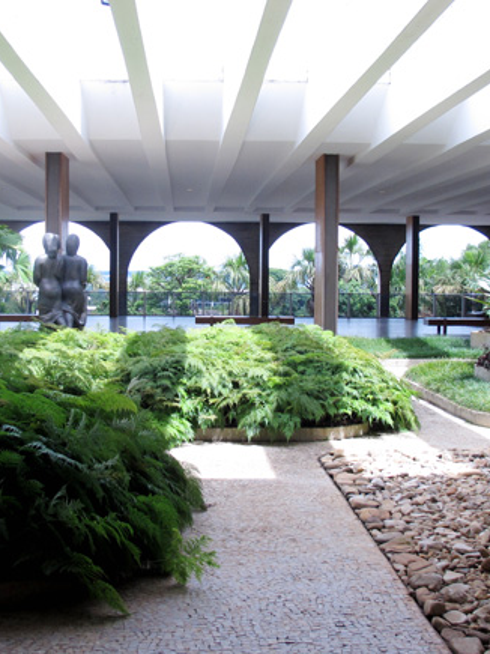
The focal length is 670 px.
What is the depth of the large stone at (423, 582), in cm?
284.5
